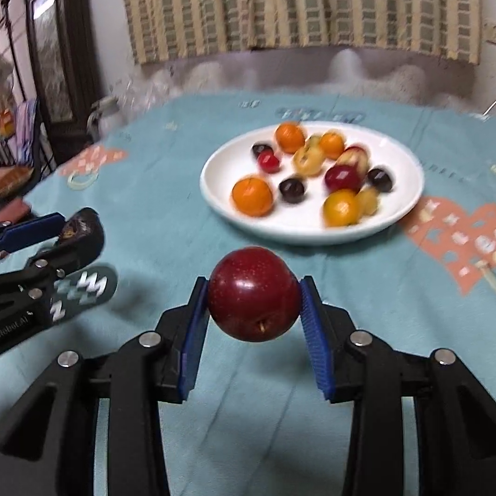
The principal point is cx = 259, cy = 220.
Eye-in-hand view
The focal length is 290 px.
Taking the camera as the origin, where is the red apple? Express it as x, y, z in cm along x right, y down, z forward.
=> (-0.1, 3.0, 10.3)
